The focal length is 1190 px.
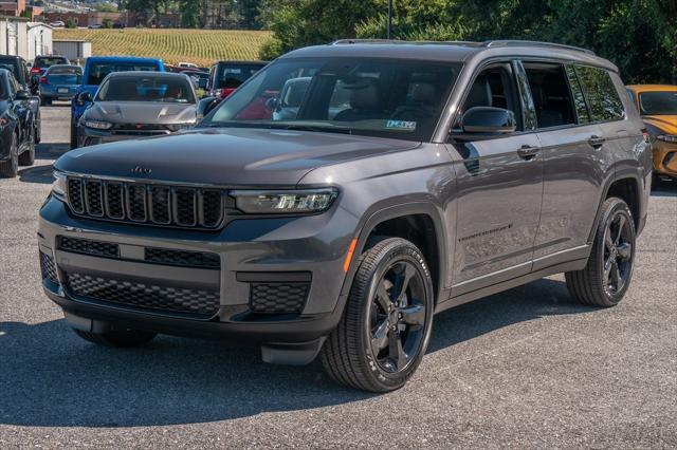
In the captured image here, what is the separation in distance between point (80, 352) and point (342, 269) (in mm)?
1916

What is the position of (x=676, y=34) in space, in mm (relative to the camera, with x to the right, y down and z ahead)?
(7760, -4384, 27297)

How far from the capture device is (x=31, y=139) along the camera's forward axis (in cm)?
1845

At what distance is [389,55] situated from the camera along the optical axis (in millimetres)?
7078

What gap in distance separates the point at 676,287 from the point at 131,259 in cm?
519

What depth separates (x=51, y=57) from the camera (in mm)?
55531

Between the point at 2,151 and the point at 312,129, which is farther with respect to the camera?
the point at 2,151

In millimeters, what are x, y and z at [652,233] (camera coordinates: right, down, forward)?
(3310, 95, 12547)

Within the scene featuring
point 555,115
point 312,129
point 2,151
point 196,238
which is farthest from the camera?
point 2,151

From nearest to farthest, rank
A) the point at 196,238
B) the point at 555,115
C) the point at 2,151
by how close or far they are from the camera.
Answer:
the point at 196,238
the point at 555,115
the point at 2,151

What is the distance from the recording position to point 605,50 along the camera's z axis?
2897cm

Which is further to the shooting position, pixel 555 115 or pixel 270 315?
pixel 555 115

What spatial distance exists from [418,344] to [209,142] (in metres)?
1.50

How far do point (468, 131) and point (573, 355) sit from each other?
1505 millimetres

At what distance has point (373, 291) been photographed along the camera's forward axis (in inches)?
226

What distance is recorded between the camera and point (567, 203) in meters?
7.64

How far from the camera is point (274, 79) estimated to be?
24.1 feet

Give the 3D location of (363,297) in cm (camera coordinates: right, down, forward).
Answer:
(12, 35, 567)

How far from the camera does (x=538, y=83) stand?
7.69 metres

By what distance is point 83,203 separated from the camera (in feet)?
19.3

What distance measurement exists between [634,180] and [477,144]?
2.52 metres

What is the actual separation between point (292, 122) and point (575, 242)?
7.30 feet

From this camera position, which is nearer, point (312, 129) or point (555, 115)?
point (312, 129)
